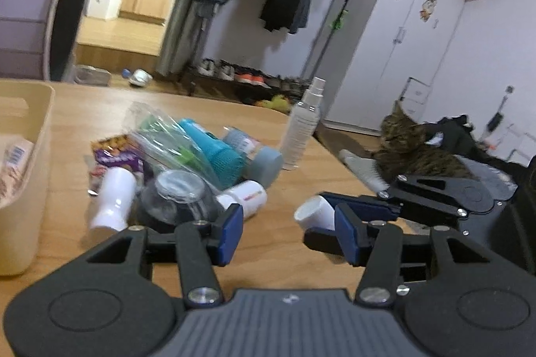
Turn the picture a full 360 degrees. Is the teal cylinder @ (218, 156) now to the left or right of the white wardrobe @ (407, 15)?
Left
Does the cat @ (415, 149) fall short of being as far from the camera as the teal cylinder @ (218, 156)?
No
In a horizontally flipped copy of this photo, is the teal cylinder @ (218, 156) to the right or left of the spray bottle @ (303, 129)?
Right
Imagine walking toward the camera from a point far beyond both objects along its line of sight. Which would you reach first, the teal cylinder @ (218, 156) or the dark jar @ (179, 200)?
The teal cylinder
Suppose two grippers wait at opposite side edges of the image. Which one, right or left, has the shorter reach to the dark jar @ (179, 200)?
Left
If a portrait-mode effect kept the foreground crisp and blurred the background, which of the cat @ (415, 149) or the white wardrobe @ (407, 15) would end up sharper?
The cat
